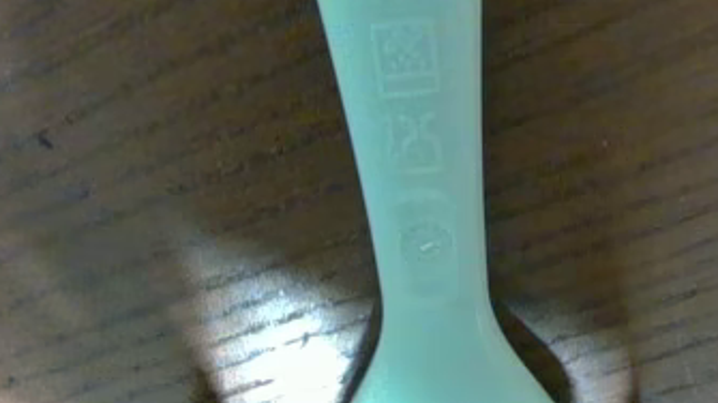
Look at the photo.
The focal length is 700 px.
camera depth of the spot at (367,151) (millimeters) ... 74
the spot at (455,140) camera range (millimeters) ... 73
the spot at (168,260) depth (from camera) (millimeters) ... 85
the spot at (361,146) camera depth (millimeters) ... 74
line length the spot at (168,260) to the spot at (367,151) (millimeters) ... 28
3D distance between the spot at (442,241) and the spot at (611,185) (millimeters) ... 20
